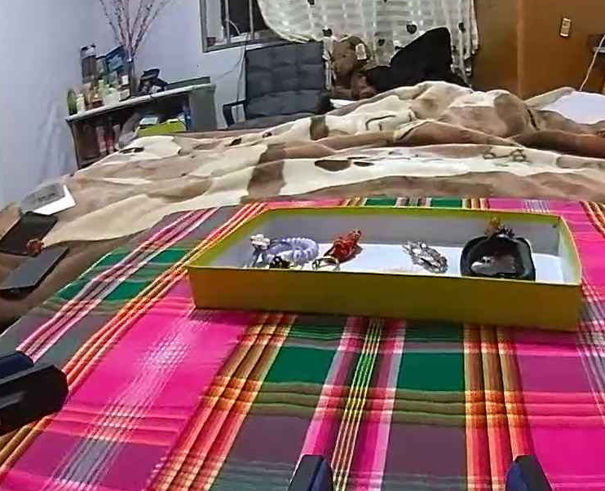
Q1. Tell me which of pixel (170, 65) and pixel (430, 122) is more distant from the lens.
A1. Looking at pixel (170, 65) and pixel (430, 122), the one further back is pixel (170, 65).

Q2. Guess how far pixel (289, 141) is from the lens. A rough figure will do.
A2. The distance between the lens and pixel (289, 141) is 1.4 m.

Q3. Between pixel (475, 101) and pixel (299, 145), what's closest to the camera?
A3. Measured from the camera, the closer of pixel (475, 101) and pixel (299, 145) is pixel (299, 145).

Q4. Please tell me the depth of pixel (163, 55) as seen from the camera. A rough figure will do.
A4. Pixel (163, 55) is at a depth of 2.8 m.

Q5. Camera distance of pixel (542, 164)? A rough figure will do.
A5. In this image, the depth of pixel (542, 164) is roughly 1.0 m.

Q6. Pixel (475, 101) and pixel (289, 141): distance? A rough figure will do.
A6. The Euclidean distance from pixel (475, 101) to pixel (289, 141) measures 0.6 m.

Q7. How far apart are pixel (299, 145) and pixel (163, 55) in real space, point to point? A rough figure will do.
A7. A string stretched from pixel (299, 145) to pixel (163, 55) would measure 2.0 m.

